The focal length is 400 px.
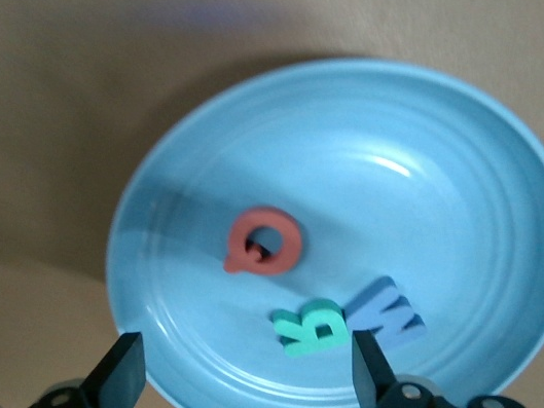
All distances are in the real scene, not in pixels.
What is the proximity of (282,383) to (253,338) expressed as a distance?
33 mm

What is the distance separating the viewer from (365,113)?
15.3 centimetres

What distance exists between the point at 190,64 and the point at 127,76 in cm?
2.6

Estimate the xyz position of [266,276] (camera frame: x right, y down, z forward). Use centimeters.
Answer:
(-0.2, 3.4, 18.4)

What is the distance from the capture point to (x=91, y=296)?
196 millimetres

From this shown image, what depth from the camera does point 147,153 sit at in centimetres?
16.7

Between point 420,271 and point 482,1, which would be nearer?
point 482,1

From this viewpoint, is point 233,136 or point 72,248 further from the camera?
point 72,248

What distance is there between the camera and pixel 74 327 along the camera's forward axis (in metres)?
0.20

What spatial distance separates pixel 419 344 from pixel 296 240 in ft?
0.29

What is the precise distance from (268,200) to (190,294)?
0.191 feet

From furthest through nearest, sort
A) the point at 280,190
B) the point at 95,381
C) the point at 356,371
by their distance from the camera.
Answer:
the point at 280,190
the point at 356,371
the point at 95,381

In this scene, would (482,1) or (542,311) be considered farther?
(542,311)

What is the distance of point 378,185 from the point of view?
16.8 centimetres

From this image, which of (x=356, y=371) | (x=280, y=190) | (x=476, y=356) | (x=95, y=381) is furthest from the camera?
(x=476, y=356)

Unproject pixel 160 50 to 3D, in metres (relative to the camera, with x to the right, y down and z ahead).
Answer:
(-0.042, -0.059, 0.150)

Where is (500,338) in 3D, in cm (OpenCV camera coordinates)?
(11.0, 6.5, 19.1)

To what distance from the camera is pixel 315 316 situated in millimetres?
188

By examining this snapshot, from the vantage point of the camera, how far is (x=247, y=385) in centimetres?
20.5

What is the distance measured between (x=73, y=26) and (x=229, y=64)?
60 mm

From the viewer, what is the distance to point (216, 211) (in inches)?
6.70

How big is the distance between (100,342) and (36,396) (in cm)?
5.6

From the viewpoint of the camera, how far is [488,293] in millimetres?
186
